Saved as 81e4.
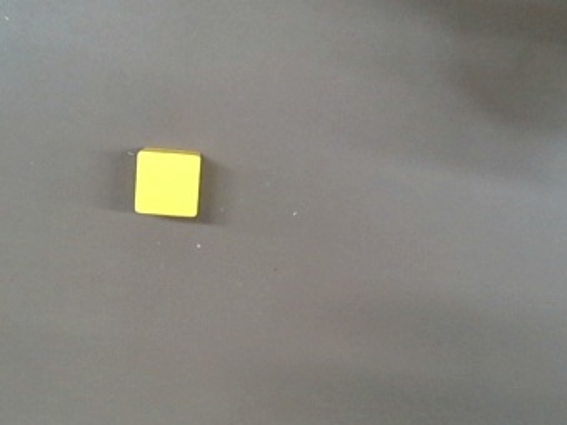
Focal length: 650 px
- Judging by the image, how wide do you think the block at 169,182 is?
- Just about 51 mm.
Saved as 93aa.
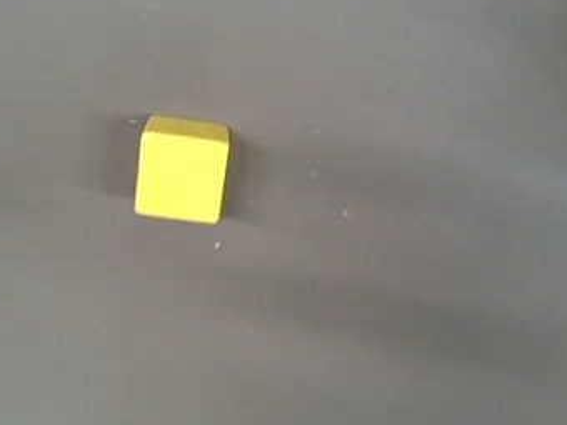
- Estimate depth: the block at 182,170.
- It's about 367 mm away.
